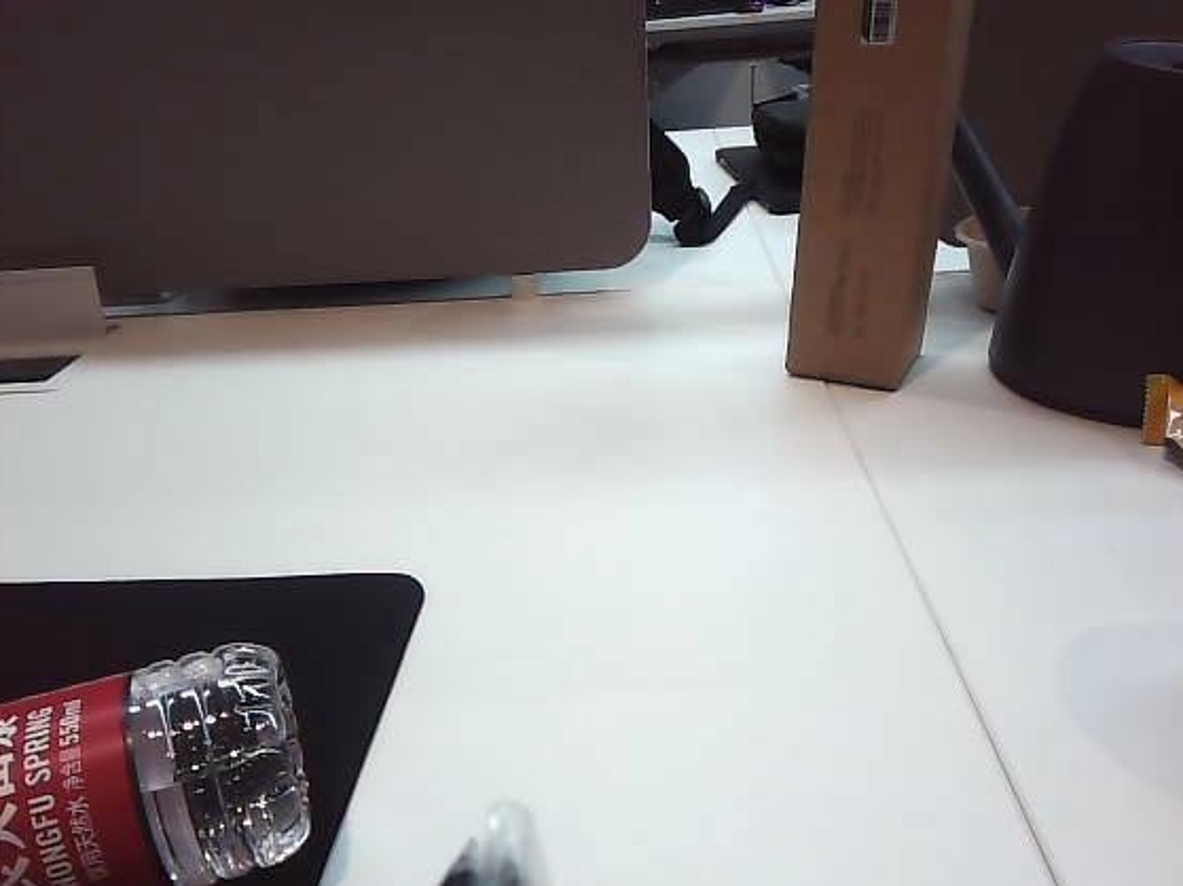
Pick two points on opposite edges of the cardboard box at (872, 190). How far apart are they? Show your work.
Real size: about 7.4 cm
Edge pixels: (805, 184), (946, 197)
Size in the image = sqrt((946 - 805)^2 + (197 - 184)^2) = 142 px
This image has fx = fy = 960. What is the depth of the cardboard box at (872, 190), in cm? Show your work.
Depth = focal length * real size / size in the image = 960 * 7.4 / 142 = 50.0 cm
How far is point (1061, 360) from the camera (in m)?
0.505
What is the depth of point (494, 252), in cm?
73.3
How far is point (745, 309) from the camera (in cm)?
69.4
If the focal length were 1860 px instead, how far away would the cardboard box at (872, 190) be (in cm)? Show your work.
Depth = focal length * real size / size in the image = 1860 * 7.4 / 142 = 96.9 cm
